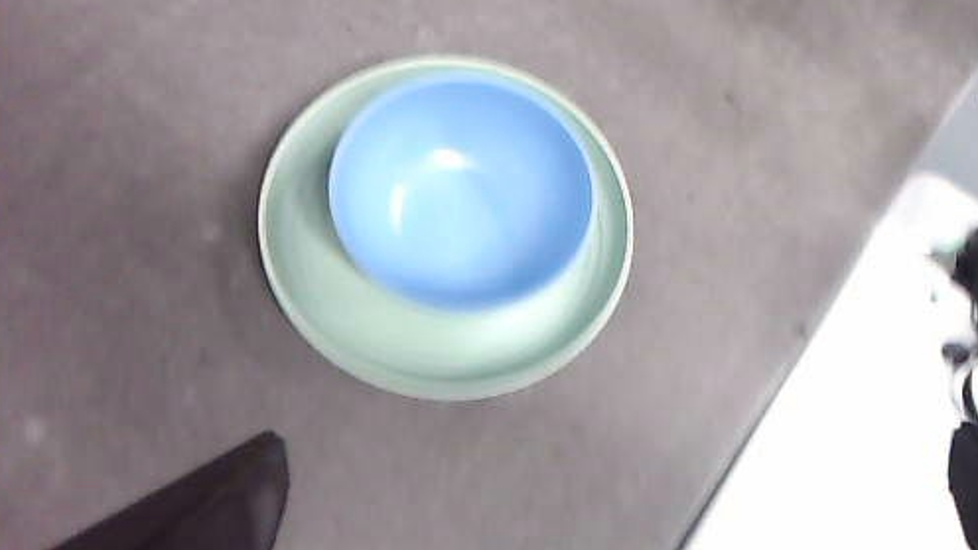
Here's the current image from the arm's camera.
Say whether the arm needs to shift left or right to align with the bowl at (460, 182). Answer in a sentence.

The bowl at (460, 182) lies to the gripper's left.

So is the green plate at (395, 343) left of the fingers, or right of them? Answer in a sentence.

The green plate lies to the gripper's left.

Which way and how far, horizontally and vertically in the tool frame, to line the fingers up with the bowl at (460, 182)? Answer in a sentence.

In the gripper's own frame, pointing the fingers straight at the bowl at (460, 182) calls for a shift of 3.7 inches left and 3.1 inches down.

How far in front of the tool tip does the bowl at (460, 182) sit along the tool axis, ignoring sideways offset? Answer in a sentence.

Only counting the approach direction, the bowl at (460, 182) is forward of the fingertip plane by 15.4 inches.

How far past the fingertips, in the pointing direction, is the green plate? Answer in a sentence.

Ignoring sideways offset, the green plate is ahead of the fingertips along the gripper's axis by 12.6 inches.

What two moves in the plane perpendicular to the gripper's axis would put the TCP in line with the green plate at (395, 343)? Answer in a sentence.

To line the gripper up with the green plate at (395, 343) in its own frame, it should move 4.8 inches left and 5.8 inches down.

